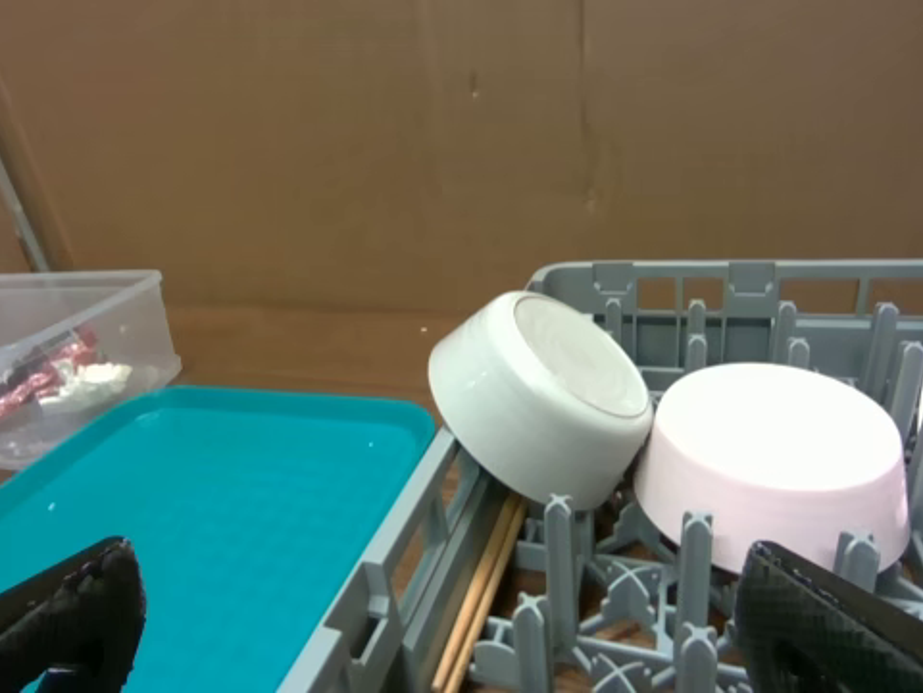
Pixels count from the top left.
How far is the grey dish rack at 372,651 from the end effector fingertips in inches?
Answer: 5.3 inches
If the end effector should aim straight at the wooden stick at 477,584, what in-plane move is needed in inches?
Answer: Right by 0.7 inches; down by 5.9 inches
How far must I push the gripper forward so the fingertips line up with the wooden stick at 477,584 in inches?
Answer: 5.7 inches
